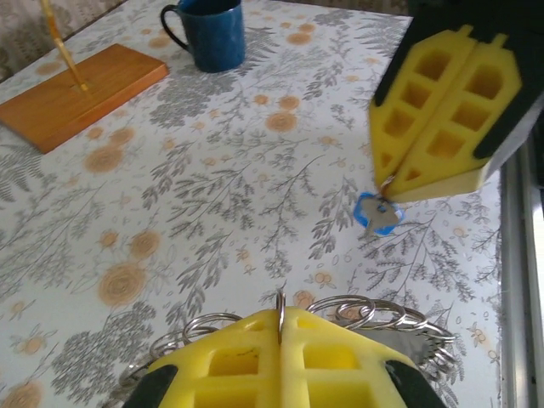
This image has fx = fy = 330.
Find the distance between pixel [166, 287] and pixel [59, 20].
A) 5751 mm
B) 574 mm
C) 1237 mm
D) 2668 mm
B
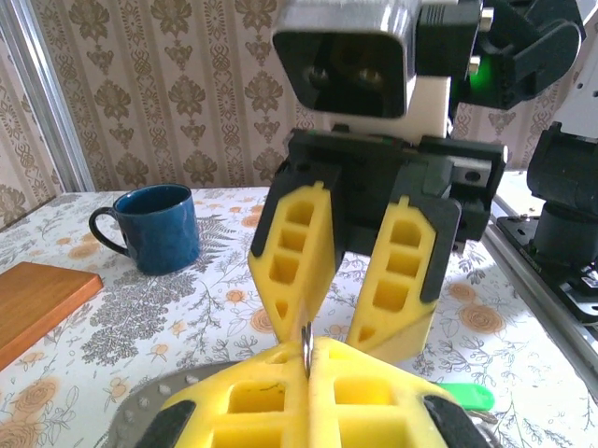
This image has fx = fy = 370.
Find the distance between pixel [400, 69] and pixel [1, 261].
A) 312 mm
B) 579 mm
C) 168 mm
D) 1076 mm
B
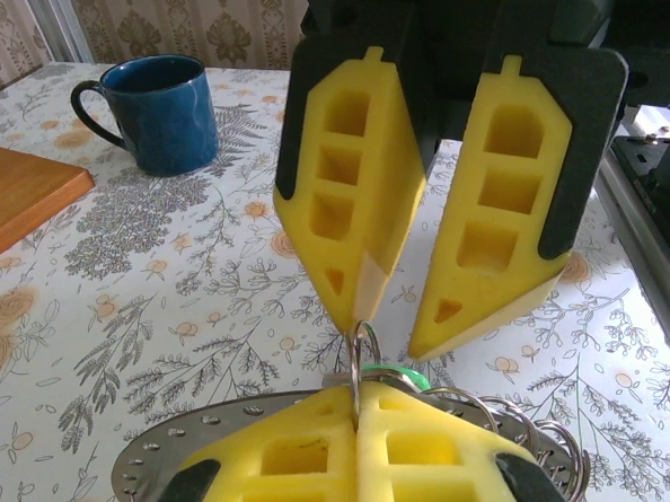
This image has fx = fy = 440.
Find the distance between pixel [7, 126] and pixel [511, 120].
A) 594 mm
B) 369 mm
A
